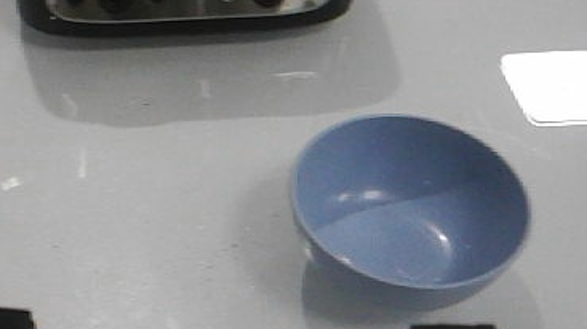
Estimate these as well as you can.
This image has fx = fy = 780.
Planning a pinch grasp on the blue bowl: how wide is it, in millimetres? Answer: Approx. 130 millimeters.
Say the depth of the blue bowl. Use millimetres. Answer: Approx. 499 millimeters.
